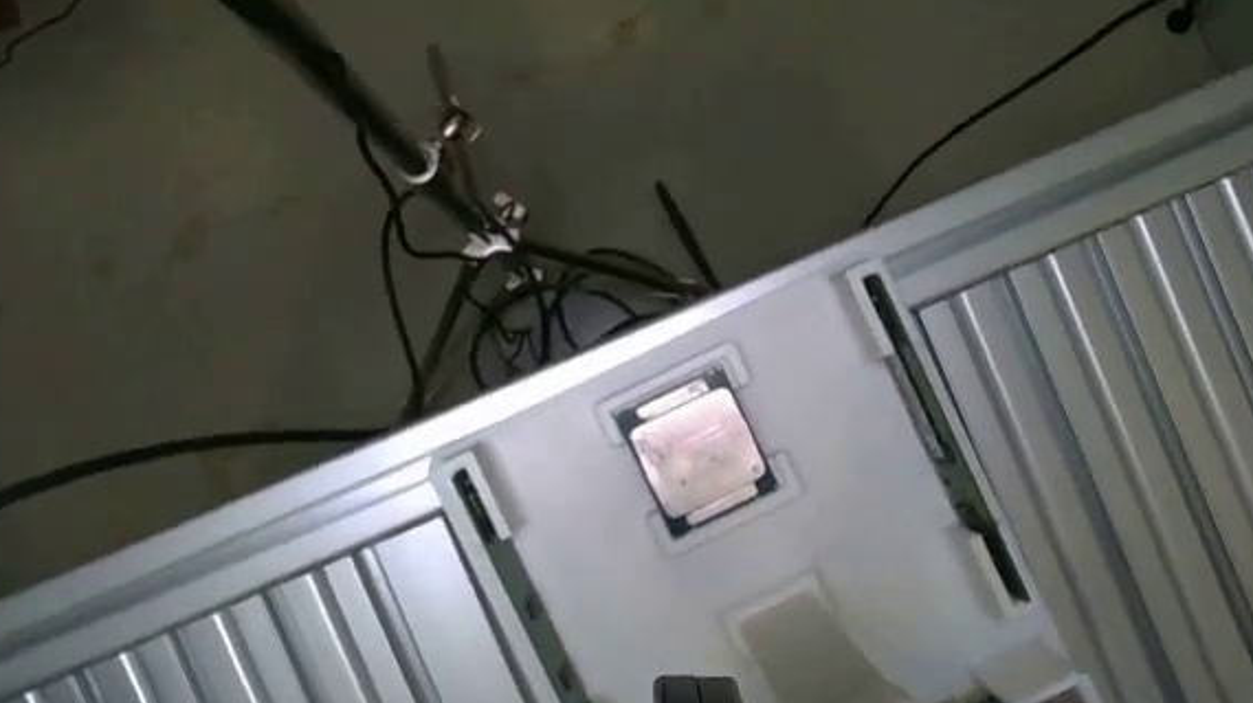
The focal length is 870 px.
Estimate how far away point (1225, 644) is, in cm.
35.4
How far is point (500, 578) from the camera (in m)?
0.311
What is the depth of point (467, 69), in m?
1.214
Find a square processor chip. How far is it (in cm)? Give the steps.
Pixel: (702, 458)
Endpoints: (667, 391), (725, 510)
Apparent size = sqrt((725 - 667)^2 + (510 - 391)^2) = 132 px
Real size ≈ 5.0 cm
Distance from the camera = focal length * real size / apparent size = 870 * 5.0 / 132 = 33.0 cm
